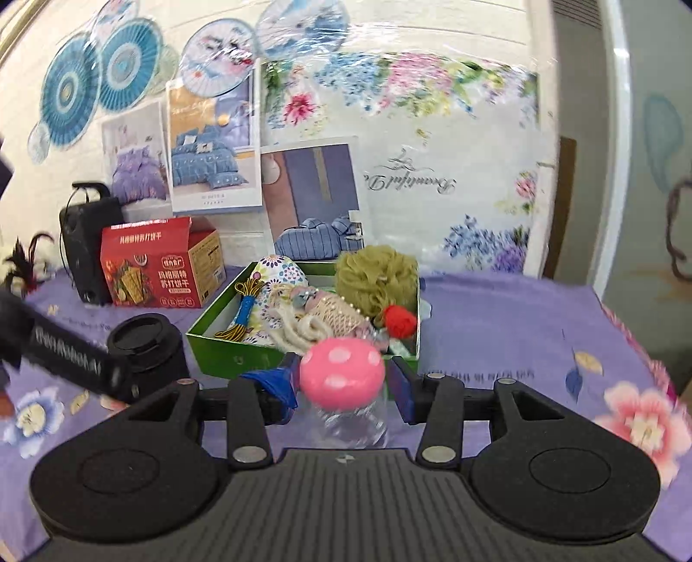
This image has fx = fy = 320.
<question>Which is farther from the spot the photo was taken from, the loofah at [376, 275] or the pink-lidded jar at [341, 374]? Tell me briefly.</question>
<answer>The loofah, I'd say.</answer>
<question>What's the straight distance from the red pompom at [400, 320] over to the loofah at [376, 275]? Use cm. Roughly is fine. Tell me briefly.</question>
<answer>Straight line: 7 centimeters.</answer>
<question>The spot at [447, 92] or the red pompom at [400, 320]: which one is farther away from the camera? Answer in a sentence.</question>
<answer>That would be the spot at [447, 92].</answer>
